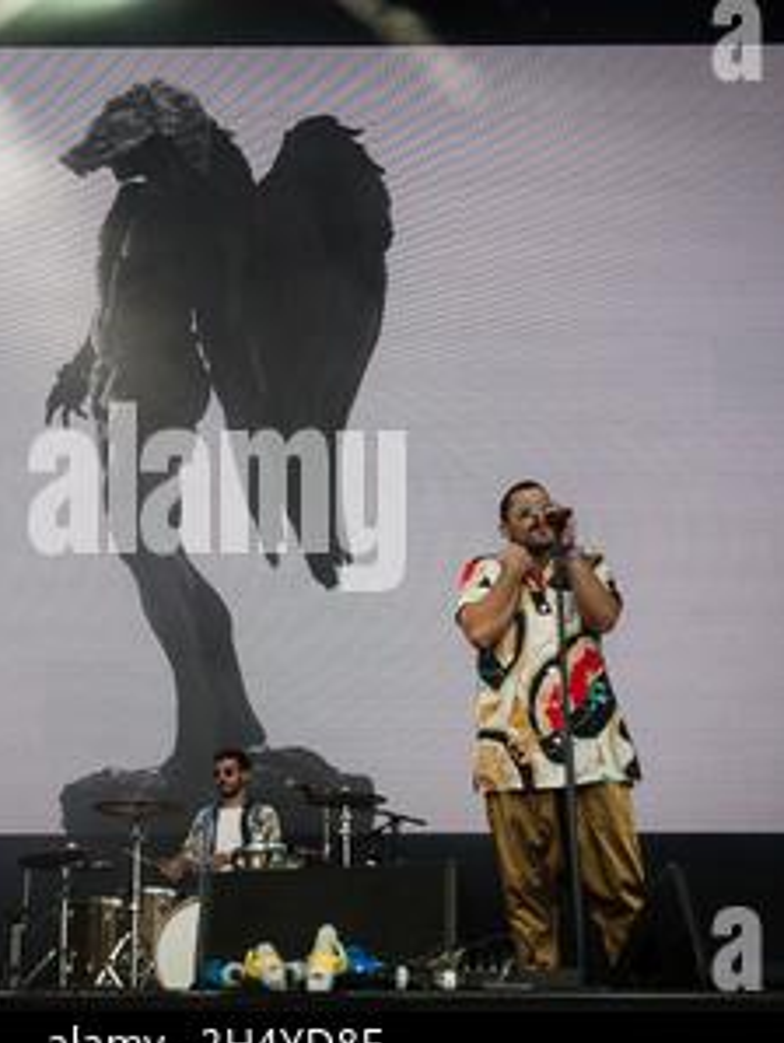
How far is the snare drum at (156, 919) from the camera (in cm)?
539.8
